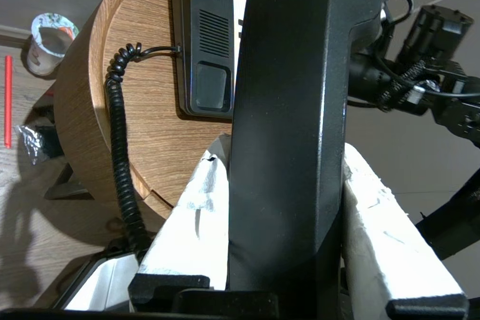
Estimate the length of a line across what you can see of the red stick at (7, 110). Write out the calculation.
True size ≈ 23.6 cm
Edges: (7, 147), (8, 55)
Size in the image = sqrt((8 - 7)^2 + (147 - 55)^2) = 92 px
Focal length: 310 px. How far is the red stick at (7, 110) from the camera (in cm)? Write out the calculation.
Distance = focal length * true size / size in the image = 310 * 23.6 / 92 = 79.5 cm
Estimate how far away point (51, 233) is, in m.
0.770
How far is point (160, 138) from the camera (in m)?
0.365
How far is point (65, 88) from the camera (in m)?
0.368
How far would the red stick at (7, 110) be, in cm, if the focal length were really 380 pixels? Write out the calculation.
Distance = focal length * true size / size in the image = 380 * 23.6 / 92 = 97.5 cm
